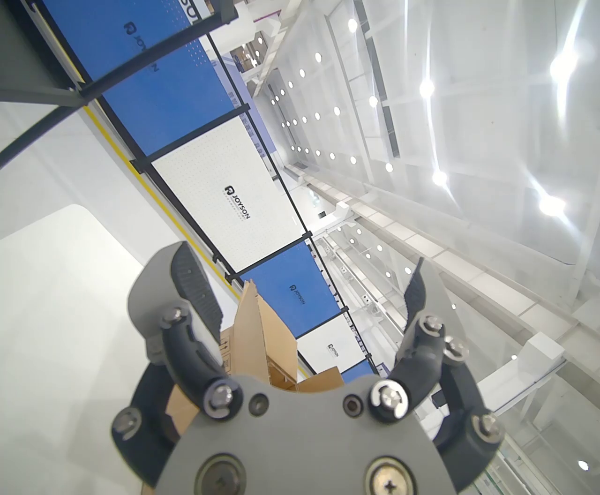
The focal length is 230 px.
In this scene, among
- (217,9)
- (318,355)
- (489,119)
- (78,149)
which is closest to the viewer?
(217,9)

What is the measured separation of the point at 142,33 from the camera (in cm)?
154.1

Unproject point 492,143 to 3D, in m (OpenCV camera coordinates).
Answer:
(4.586, -2.569, 5.254)

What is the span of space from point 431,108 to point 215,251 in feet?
22.79

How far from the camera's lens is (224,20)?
1.335ft

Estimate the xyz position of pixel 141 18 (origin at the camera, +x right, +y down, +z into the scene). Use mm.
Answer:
(-1228, -1704, 1491)

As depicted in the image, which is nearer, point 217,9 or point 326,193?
point 217,9

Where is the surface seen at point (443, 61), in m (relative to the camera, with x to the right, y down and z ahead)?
(3.263, -4.456, 5.016)

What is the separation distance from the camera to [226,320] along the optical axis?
2176mm

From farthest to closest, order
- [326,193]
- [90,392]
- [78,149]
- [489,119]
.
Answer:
[326,193]
[489,119]
[78,149]
[90,392]

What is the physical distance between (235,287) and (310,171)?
37.315ft

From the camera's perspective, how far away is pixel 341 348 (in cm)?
391.4

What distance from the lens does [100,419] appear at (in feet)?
0.87

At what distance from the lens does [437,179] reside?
23.770ft

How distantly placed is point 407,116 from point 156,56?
8260 millimetres

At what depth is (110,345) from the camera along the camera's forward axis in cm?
34.1

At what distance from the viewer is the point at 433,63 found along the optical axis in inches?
205.44

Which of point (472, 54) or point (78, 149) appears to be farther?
point (472, 54)

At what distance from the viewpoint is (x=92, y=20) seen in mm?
1420

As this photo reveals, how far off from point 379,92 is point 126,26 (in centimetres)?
767.2

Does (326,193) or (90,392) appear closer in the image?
(90,392)

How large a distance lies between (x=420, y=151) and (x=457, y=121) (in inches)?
62.11

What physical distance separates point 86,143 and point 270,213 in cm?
162.1
